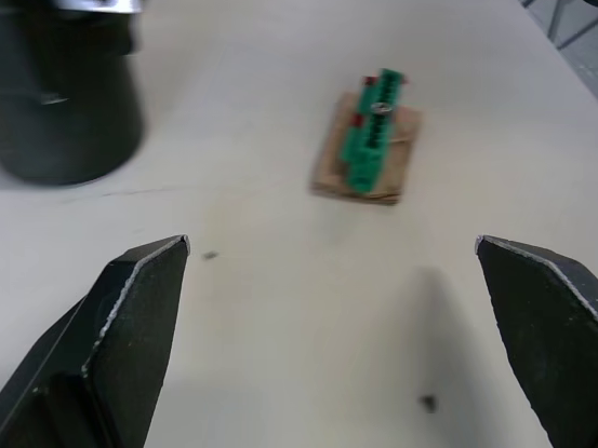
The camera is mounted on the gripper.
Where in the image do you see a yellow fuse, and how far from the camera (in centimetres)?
I can't spot any yellow fuse.
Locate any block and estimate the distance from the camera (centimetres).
(371, 144), 12.3 centimetres
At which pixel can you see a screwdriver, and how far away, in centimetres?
I can't find the screwdriver in this picture.
